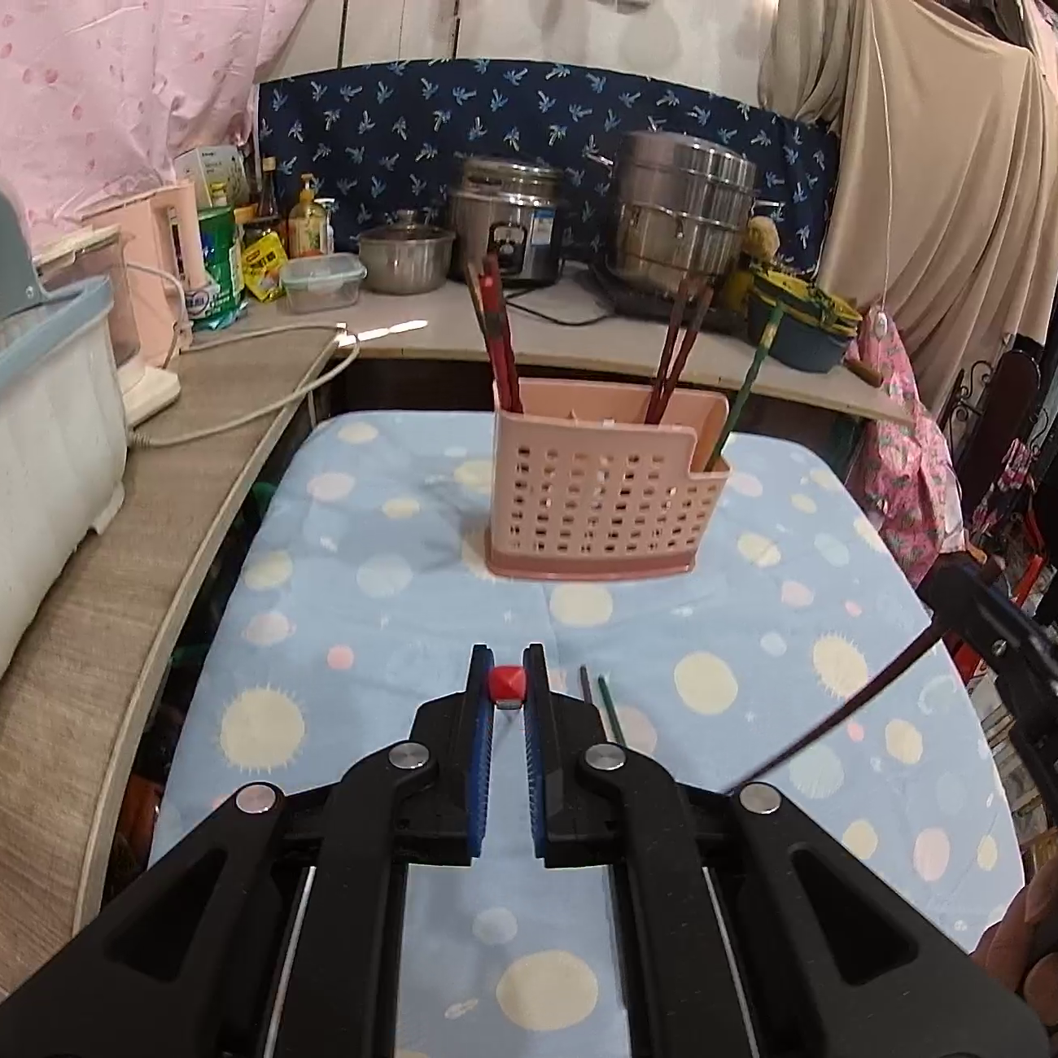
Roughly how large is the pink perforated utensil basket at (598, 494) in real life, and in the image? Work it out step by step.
True size ≈ 16.1 cm
Edge pixels: (602, 579), (614, 384)
Size in the image = √((614 - 602)² + (579 - 384)²) = 195 px
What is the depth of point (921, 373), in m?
1.063
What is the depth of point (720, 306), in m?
0.881
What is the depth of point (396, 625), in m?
0.366
